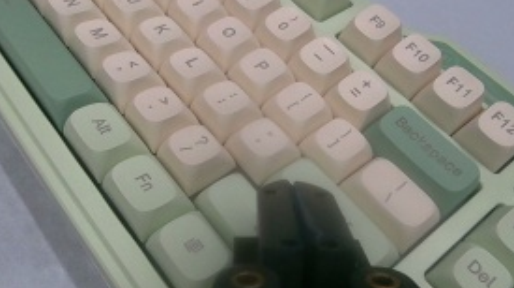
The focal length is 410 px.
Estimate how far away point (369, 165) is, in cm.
12.3
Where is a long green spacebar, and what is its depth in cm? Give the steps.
Location: (58, 81)
Endpoints: (8, 58), (49, 28)
Size in pixels = √((49 - 8)² + (58 - 28)²) = 51 px
True size ≈ 1.7 cm
Depth = focal length × true size / size in pixels = 410 × 1.7 / 51 = 13.7 cm
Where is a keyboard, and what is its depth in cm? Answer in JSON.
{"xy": [182, 92], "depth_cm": 13.3}
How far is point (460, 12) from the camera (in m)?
0.227
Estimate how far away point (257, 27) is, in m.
0.148
